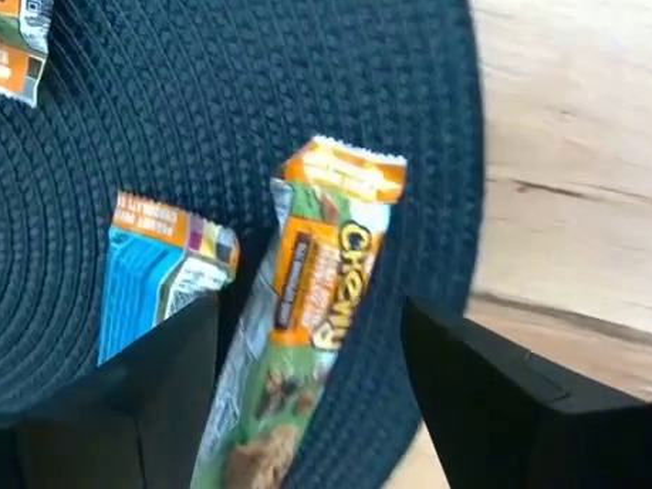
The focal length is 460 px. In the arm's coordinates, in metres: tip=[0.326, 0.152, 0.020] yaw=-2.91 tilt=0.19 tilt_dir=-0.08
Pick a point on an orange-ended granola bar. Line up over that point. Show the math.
Orange-ended granola bar: at (310, 297)
Where the gripper would land: (311, 311)
Offset right in the image ≈ 0.000 m
Offset up in the image ≈ 0.003 m
Image right, in the arm's axes = (cos(yaw), sin(yaw)) = (cos(-2.91), sin(-2.91)) = (-0.973, -0.230)
Image up, in the arm's axes = (-sin(yaw), cos(yaw)) = (0.230, -0.973)
Move = offset right * image right + offset up * image up = 0.000 * (-0.973, -0.230) + 0.003 * (0.230, -0.973) = (0.001, -0.003) m
New position = tip + move = (0.326, 0.152) + (0.001, -0.003) = (0.327, 0.149) m
Length of the move = sqrt(0.001^2 + (-0.003)^2) = 0.003 m
Lined up before moving (within 0.02 m)? 0.003 < 0.02, so yes
